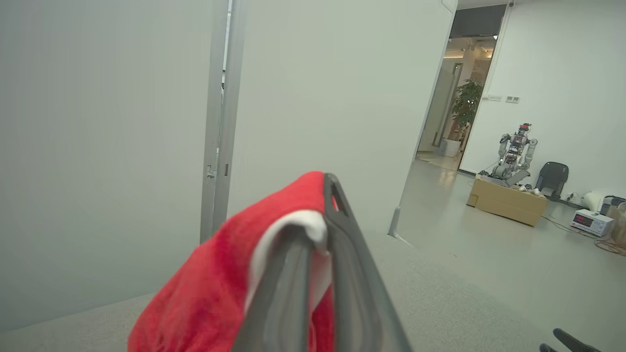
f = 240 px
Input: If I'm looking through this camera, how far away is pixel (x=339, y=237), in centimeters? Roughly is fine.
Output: 7 cm
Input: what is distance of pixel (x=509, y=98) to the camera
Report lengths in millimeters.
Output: 3188 mm
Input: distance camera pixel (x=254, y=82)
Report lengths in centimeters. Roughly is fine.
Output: 65 cm
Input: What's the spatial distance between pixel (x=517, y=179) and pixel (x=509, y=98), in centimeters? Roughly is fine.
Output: 117 cm
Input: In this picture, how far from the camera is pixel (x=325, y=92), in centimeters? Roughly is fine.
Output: 80 cm
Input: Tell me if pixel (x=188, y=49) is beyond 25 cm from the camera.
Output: yes
